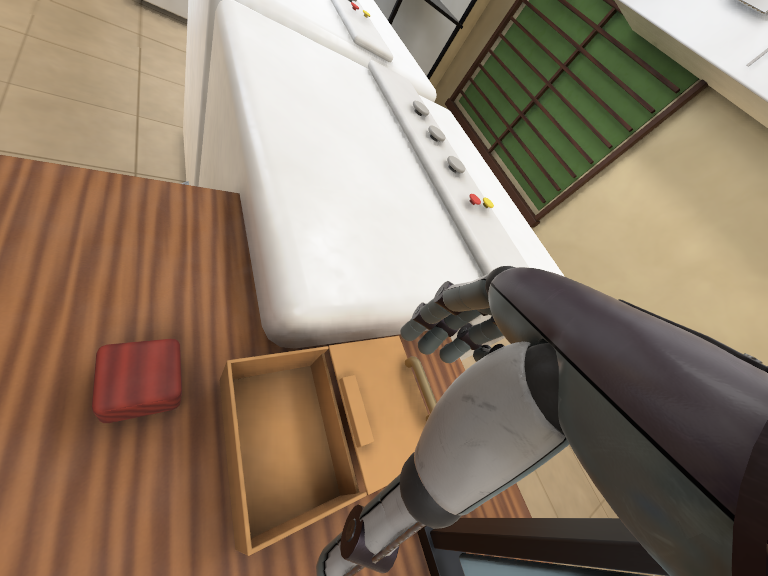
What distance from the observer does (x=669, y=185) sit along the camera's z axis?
70.87 inches

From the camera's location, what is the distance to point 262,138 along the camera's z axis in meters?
0.39

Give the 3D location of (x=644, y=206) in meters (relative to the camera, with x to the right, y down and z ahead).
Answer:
(1.657, -0.518, 1.895)

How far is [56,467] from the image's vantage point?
7.86 inches

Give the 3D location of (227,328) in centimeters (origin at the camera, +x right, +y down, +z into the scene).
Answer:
(-16.0, 4.1, 30.4)

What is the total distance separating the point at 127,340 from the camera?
0.26 metres

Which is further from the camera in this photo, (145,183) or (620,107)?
(620,107)

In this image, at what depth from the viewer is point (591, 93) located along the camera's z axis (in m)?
2.06

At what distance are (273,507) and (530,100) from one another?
3096mm

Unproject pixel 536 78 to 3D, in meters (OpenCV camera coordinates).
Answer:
(1.238, -1.701, 2.418)

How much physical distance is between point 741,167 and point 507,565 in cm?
240.3

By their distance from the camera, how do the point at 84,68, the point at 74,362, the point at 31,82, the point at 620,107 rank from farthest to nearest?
the point at 620,107 → the point at 84,68 → the point at 31,82 → the point at 74,362

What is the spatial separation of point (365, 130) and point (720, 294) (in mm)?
2205

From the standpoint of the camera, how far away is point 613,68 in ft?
6.58

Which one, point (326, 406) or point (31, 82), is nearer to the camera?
point (326, 406)

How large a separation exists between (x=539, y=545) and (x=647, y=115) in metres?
2.60

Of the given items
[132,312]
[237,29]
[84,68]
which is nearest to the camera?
[132,312]

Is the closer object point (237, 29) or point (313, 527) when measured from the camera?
point (313, 527)

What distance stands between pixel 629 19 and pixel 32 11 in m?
3.14

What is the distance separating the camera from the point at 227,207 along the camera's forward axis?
38.5 cm

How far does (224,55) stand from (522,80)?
2826 millimetres

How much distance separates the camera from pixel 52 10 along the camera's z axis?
1450 mm

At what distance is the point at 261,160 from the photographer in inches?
14.50
